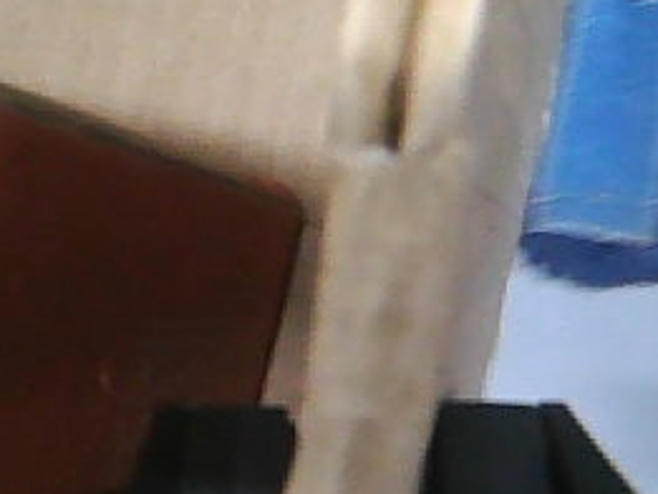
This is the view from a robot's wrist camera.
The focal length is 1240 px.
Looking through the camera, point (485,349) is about 16.1 cm away.
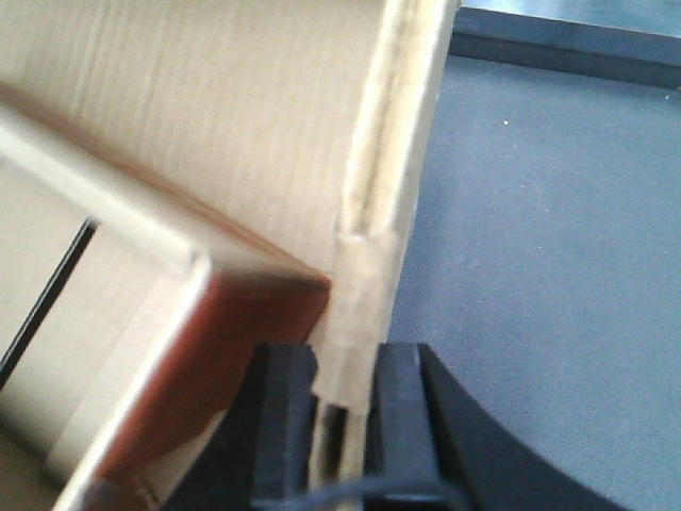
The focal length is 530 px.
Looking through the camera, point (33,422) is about 25.5 cm away.
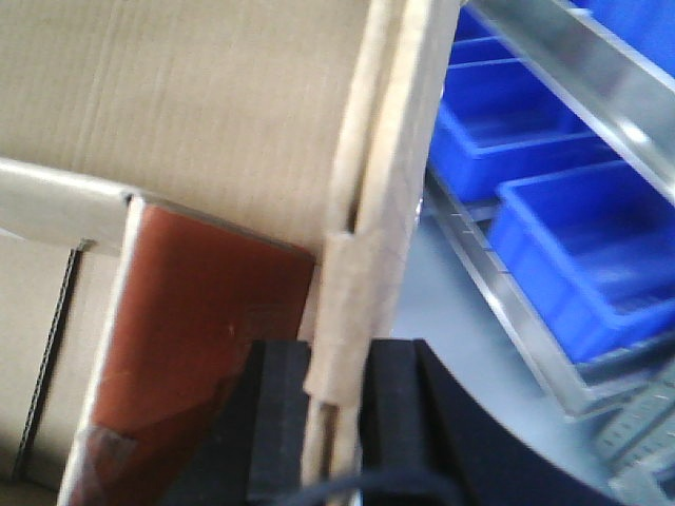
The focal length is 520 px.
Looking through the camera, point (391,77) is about 10.3 cm away.
